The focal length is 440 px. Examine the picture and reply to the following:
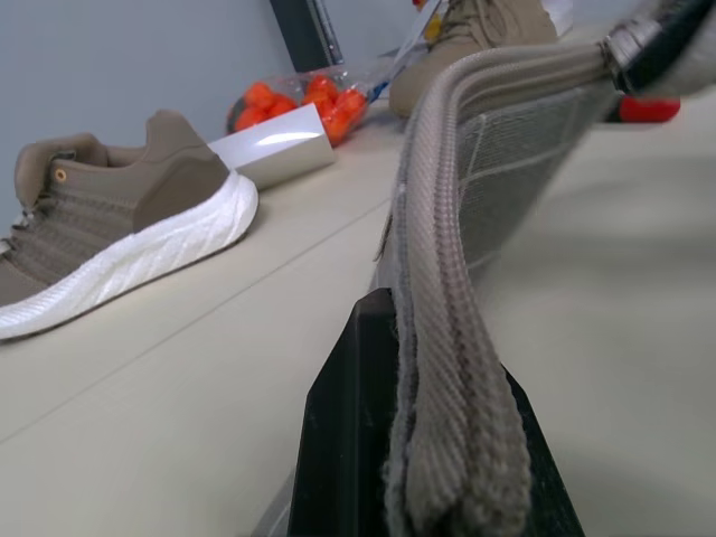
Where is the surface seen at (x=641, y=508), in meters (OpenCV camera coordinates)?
(0.063, 0.053, 0.096)

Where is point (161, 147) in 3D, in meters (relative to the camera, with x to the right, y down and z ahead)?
(-0.145, -0.092, 0.325)

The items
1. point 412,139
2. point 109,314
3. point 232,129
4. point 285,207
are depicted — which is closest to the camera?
point 412,139

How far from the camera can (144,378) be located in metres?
0.22

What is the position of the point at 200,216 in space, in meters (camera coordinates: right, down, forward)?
(-0.119, -0.042, 0.335)

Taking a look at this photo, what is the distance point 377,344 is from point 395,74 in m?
0.46

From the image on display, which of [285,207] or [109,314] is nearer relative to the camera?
[109,314]

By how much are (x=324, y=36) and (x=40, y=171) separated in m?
0.74

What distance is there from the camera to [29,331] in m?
0.32

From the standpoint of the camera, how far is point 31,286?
12.60 inches

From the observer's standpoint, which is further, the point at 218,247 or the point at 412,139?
the point at 218,247

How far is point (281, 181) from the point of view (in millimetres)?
453

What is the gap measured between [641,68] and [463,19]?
40.5 centimetres

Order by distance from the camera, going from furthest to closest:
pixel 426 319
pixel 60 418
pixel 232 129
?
pixel 232 129, pixel 60 418, pixel 426 319

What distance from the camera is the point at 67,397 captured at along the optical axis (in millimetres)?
231

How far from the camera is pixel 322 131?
398 millimetres

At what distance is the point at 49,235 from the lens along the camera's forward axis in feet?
1.04

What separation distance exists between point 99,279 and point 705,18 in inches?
14.17

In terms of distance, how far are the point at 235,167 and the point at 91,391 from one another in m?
0.23

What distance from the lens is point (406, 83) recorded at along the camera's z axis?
42.3 cm

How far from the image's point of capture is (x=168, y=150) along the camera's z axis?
1.072 feet

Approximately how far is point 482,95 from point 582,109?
42 mm
